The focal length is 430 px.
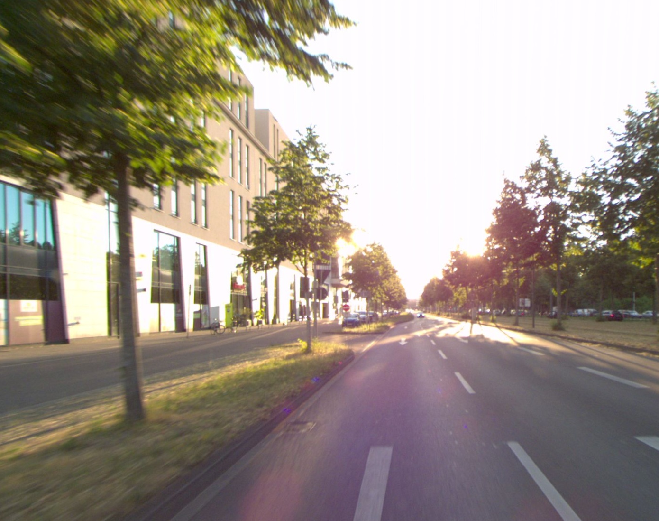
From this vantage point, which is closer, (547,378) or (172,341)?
(547,378)

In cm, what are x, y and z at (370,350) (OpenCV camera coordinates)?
(191, 387, 1822)

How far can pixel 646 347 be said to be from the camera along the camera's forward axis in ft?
40.7

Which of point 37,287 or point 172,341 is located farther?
point 172,341

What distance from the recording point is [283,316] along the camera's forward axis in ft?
187

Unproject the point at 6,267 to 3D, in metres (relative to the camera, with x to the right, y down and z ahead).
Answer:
(-12.82, 0.51, 20.34)

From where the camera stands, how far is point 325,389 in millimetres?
9345

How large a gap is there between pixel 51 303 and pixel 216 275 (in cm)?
1674

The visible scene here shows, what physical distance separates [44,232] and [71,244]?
139 centimetres

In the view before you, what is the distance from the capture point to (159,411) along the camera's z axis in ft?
23.4

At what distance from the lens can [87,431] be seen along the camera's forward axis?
6.58 metres

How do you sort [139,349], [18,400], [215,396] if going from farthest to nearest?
[139,349]
[18,400]
[215,396]

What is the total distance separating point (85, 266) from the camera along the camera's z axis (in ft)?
80.0

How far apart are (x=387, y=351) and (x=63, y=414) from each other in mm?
11418

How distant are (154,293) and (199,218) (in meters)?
8.15

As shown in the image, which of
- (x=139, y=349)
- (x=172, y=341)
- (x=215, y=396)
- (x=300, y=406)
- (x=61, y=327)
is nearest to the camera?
(x=300, y=406)

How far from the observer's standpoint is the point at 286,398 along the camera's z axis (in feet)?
24.7

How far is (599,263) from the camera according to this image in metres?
38.8

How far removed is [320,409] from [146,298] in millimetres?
24229

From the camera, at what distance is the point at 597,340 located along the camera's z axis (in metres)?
15.5

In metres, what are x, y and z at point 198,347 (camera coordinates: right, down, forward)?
(-6.15, 4.36, 22.32)

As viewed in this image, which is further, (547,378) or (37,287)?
(37,287)

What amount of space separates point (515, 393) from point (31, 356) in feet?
59.3
